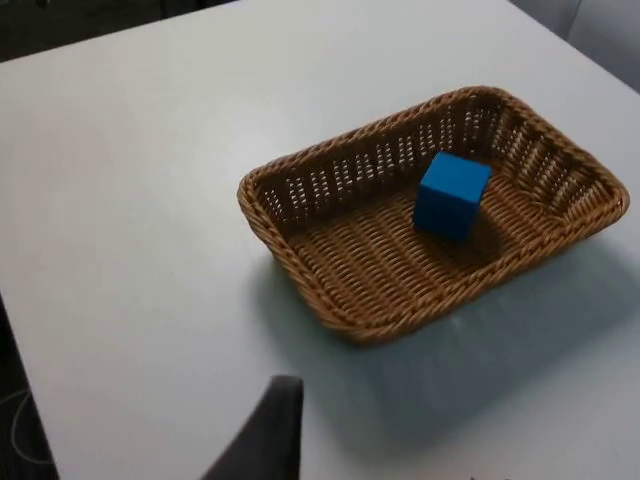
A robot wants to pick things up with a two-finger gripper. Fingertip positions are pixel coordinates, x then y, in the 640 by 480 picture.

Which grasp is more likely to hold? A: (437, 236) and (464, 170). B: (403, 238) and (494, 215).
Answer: A

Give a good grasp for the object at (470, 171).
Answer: [[412, 187], [489, 214]]

